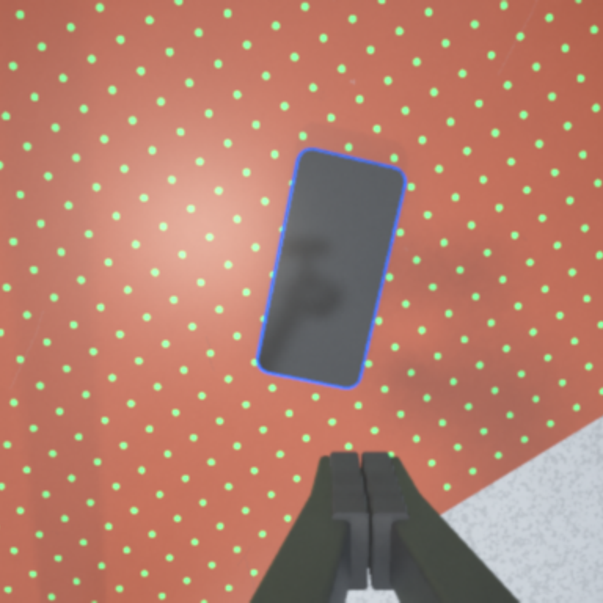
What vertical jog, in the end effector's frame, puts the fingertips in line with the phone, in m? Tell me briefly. Approximately 0.049 m up.
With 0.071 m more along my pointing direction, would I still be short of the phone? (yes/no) Yes.
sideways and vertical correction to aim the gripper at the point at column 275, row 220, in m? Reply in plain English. 0.040 m to the left and 0.078 m up in the end effector's frame.
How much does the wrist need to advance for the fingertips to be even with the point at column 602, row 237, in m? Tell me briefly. 0.184 m ahead.
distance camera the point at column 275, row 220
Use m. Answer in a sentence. The camera is 0.283 m from the point at column 275, row 220.
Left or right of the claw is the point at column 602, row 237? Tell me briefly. Hmm, right.
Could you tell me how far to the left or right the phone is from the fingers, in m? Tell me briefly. Looks like 0.005 m to the left.
